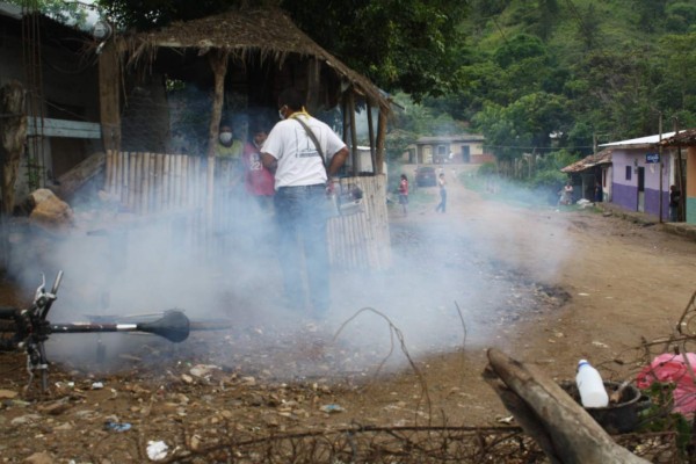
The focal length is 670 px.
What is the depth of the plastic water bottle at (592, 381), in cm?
255.3
